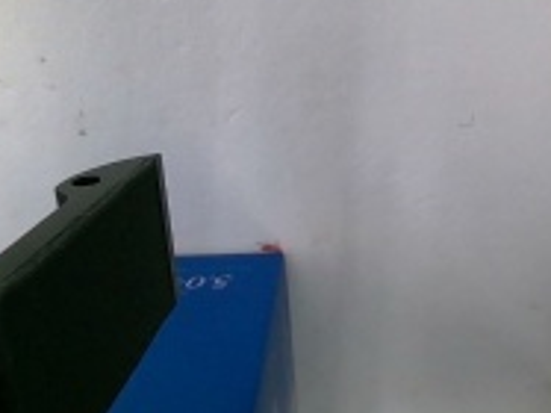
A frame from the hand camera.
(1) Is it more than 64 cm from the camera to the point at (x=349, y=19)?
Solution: No
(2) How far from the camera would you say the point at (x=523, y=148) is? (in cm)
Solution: 27.2 cm from the camera.
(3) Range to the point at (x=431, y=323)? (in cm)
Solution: 30.5 cm, roughly.
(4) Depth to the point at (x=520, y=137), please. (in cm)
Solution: Its depth is about 27.0 cm.
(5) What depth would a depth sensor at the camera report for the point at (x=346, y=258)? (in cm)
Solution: That's 29.7 cm.
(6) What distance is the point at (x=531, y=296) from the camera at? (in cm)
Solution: 29.6 cm from the camera.
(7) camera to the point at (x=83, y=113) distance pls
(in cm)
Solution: Depth: 28.4 cm.
